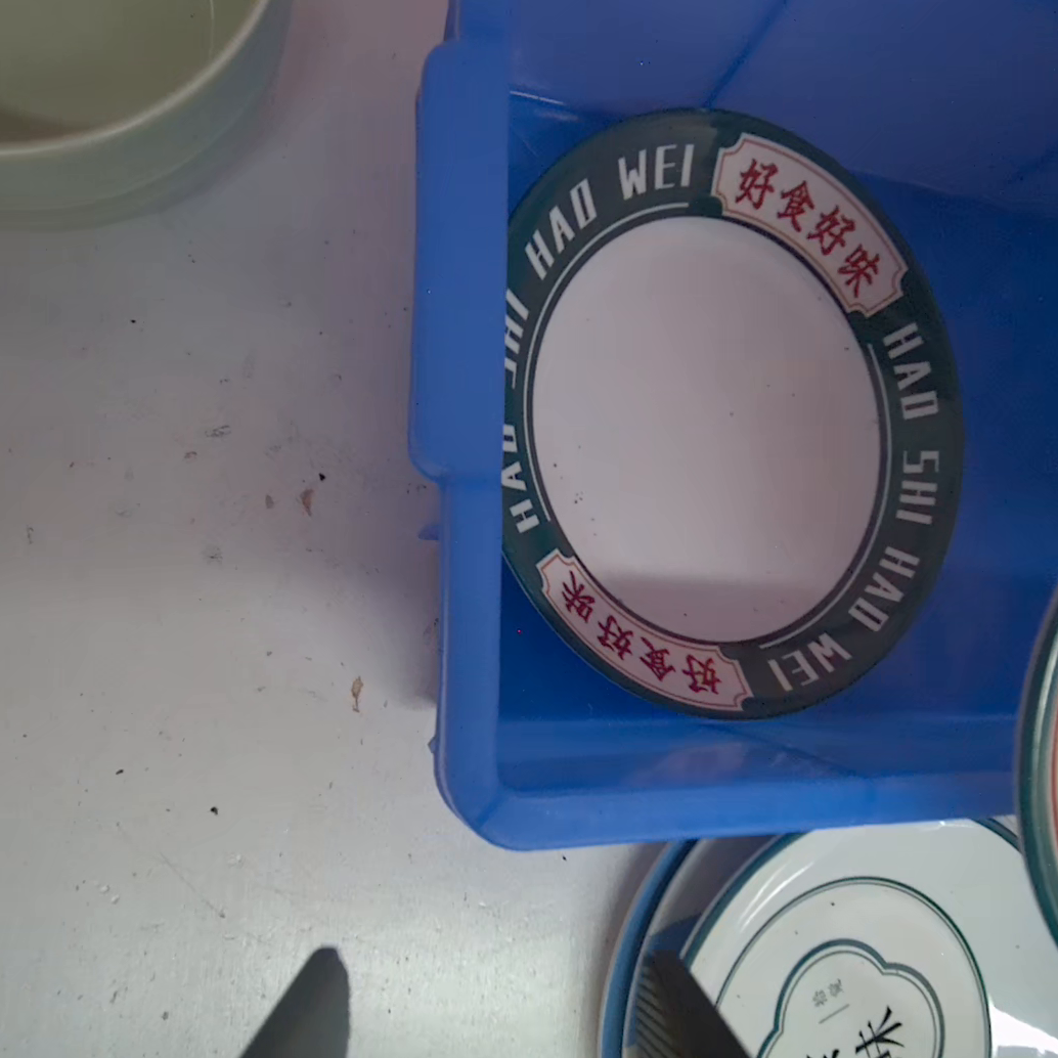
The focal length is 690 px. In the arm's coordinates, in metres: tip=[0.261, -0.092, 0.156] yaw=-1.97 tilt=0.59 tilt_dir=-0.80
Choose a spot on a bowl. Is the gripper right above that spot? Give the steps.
Bowl: pixel (13, 113)
Going straight down, the gripper lands at: (373, 797)
Offset right in the image ~ -0.115 m
Offset up in the image ~ 0.204 m
Image right, in the arm's axes = (cos(yaw), sin(yaw)) = (cos(-1.97), sin(-1.97)) = (-0.389, -0.921)
Image up, in the arm's axes = (-sin(yaw), cos(yaw)) = (0.921, -0.389)
Move = offset right * image right + offset up * image up = -0.115 * (-0.389, -0.921) + 0.204 * (0.921, -0.389) = (0.233, 0.027) m
Goal = tip + move = (0.261, -0.092) + (0.233, 0.027) = (0.494, -0.065) m
Length of the move = sqrt(0.233**2 + 0.027**2) = 0.235 m
Lined up (within 0.02 m)? 0.235 >= 0.02, so no
